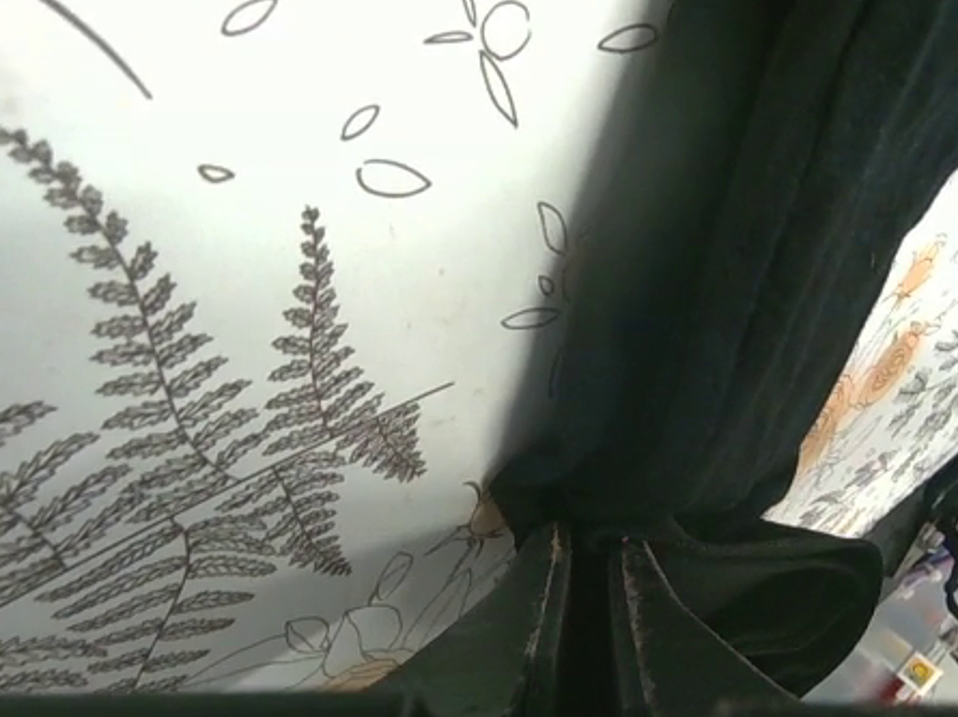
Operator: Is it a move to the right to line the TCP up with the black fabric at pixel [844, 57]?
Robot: Yes.
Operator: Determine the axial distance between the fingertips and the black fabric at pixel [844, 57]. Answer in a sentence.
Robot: Ignoring sideways offset, the black fabric at pixel [844, 57] is ahead of the fingertips along the gripper's pointing direction by 2.9 centimetres.
